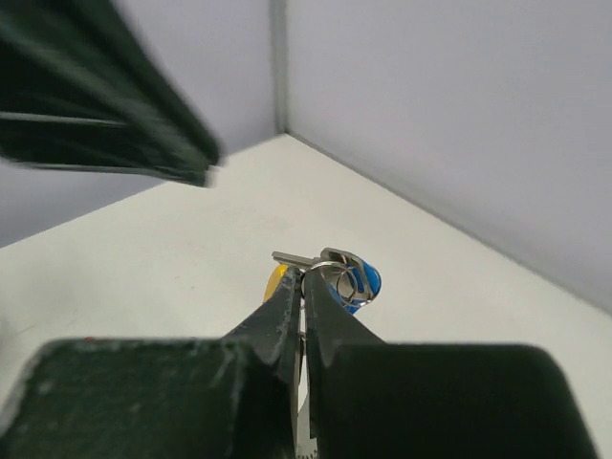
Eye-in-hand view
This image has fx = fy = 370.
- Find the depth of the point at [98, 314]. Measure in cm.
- 52.9 centimeters.
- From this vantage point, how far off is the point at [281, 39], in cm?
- 83.3 centimeters.
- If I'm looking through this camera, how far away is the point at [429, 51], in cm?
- 60.0 centimeters.
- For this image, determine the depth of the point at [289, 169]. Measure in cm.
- 82.5 centimeters.
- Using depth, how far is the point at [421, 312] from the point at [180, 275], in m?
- 0.372 meters.
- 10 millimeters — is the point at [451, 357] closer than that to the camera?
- No.
